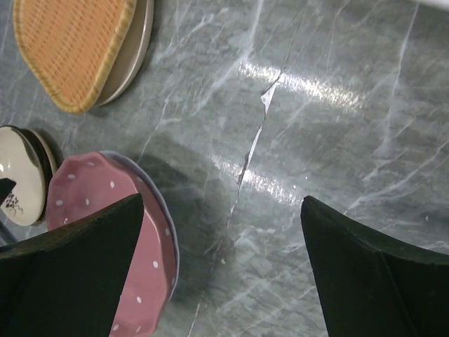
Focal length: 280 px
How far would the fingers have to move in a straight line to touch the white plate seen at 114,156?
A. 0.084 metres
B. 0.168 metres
B
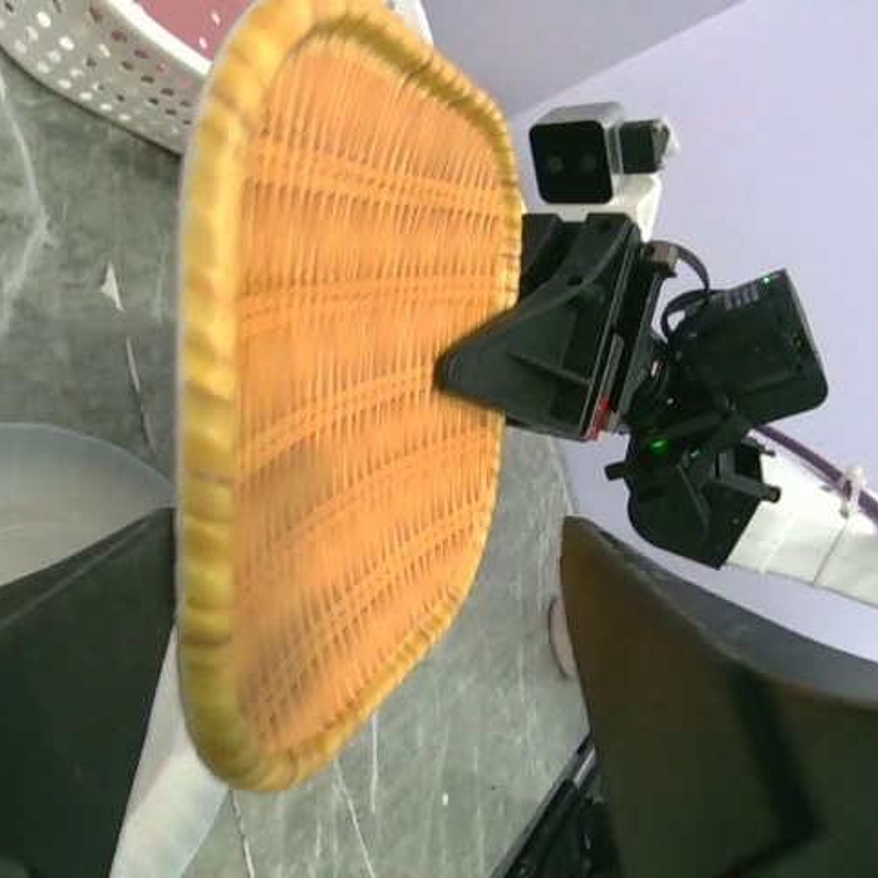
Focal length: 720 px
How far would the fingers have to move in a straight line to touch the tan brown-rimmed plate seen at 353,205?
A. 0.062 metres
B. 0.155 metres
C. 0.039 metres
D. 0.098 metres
D
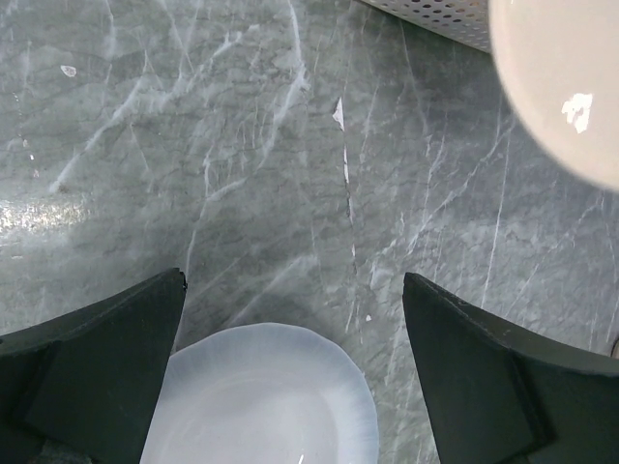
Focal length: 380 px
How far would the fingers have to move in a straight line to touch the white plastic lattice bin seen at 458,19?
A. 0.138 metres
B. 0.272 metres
B
